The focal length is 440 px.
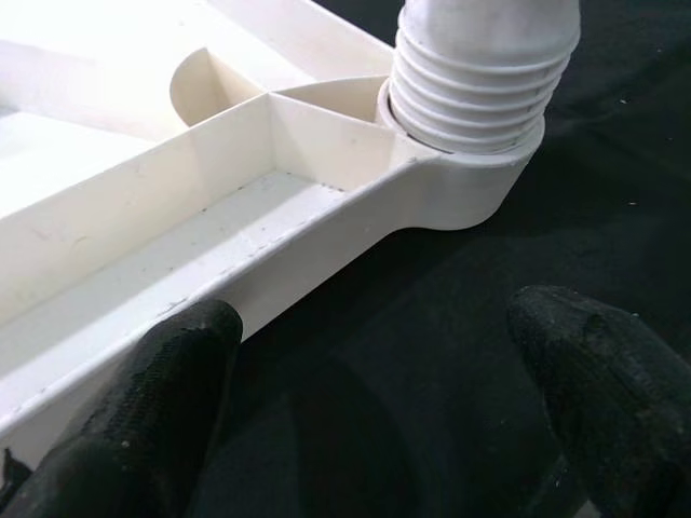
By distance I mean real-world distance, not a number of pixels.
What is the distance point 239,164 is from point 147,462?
0.143 m

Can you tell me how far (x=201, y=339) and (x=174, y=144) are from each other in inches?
4.31

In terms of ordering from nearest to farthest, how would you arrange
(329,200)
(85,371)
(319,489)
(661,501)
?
(661,501) → (85,371) → (319,489) → (329,200)

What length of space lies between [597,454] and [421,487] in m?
0.065

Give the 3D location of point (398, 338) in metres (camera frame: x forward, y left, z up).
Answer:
(0.148, -0.017, -0.027)

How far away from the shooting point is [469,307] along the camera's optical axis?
6.14 inches

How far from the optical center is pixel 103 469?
5.4 centimetres

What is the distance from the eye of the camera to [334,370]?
0.140m

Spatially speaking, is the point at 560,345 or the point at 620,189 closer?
the point at 560,345

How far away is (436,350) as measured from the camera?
146 millimetres

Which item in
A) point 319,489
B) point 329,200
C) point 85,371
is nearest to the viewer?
point 85,371

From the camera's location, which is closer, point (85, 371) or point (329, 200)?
point (85, 371)

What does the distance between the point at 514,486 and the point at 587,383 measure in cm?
6.8

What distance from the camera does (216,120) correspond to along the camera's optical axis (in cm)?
16.8

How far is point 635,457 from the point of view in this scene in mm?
61

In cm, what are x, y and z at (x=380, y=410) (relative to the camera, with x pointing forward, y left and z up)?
(13.4, -1.0, -4.7)

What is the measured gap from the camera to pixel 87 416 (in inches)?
2.42

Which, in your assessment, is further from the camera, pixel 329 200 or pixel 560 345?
pixel 329 200

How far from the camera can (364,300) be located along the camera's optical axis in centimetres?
15.6

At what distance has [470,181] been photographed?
0.491 ft

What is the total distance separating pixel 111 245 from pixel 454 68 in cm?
13.5

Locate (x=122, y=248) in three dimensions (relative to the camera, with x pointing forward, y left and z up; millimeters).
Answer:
(166, 86, 4)
